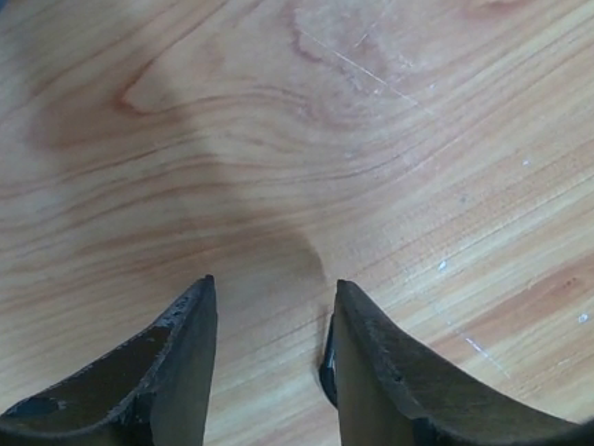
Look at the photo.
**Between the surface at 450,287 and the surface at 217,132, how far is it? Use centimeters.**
8.0 cm.

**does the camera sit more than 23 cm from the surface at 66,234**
No.

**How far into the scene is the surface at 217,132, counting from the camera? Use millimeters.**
136 mm.

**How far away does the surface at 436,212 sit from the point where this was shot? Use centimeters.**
15.9 cm.

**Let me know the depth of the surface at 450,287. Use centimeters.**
17.0 cm.

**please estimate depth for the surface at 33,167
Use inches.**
5.1 in.

